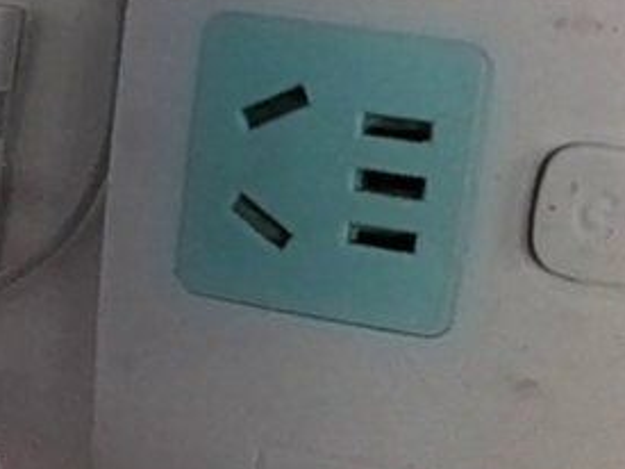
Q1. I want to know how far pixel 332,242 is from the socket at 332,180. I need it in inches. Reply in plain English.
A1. Measured point to point, pixel 332,242 and the socket at 332,180 are 0.3 inches apart.

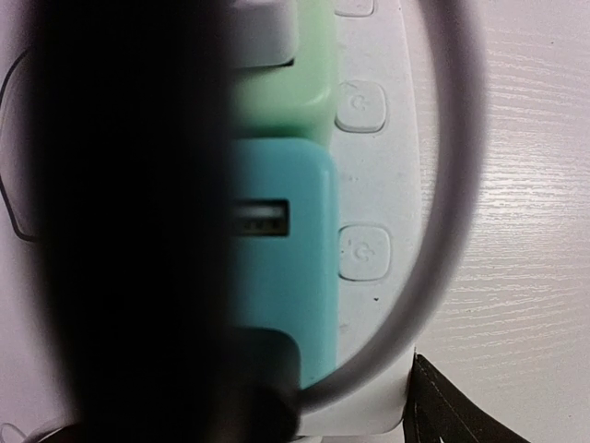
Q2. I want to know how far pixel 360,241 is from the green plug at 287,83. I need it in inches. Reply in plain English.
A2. Measured point to point, pixel 360,241 and the green plug at 287,83 are 1.9 inches apart.

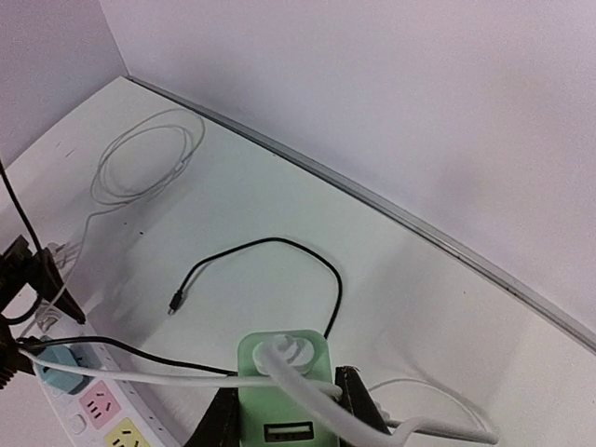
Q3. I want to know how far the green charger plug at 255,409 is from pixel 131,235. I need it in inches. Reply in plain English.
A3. Measured point to point, the green charger plug at 255,409 and pixel 131,235 are 12.6 inches apart.

